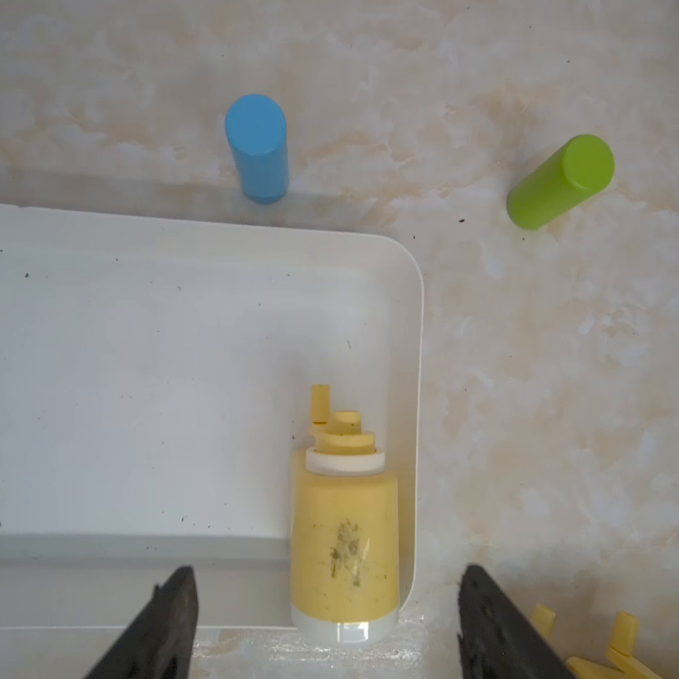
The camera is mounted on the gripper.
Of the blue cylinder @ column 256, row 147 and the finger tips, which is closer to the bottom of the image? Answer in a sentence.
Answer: The finger tips are nearer the bottom of the image than the blue cylinder @ column 256, row 147.
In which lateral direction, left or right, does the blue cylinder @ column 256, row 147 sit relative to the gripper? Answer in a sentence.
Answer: With respect to the fingers, the blue cylinder @ column 256, row 147 is located on the left.
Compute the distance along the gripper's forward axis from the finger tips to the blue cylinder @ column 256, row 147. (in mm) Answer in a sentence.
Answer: To be level with the blue cylinder @ column 256, row 147, the gripper must still advance 161 millimeters.
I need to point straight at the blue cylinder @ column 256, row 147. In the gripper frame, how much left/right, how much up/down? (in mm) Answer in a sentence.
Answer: The in-plane displacement from the gripper axis to the blue cylinder @ column 256, row 147 amounts to 36 millimeters to the left and 78 millimeters up.
